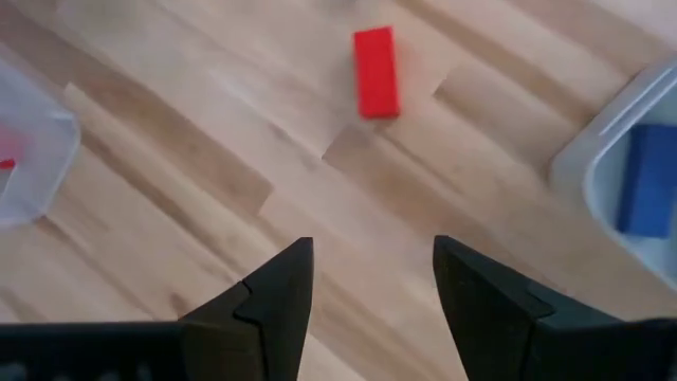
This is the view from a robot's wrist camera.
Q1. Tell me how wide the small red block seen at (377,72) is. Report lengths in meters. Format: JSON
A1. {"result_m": 0.03}

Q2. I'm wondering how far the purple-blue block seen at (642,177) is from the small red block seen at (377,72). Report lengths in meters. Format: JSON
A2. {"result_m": 0.19}

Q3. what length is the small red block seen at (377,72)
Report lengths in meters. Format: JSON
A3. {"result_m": 0.06}

